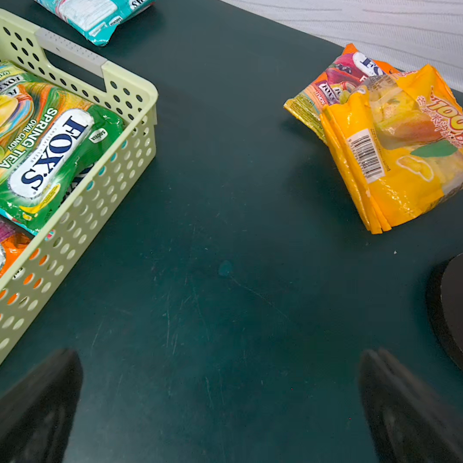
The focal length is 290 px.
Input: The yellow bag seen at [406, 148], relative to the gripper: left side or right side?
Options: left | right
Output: right
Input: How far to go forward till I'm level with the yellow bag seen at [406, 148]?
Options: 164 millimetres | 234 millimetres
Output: 234 millimetres
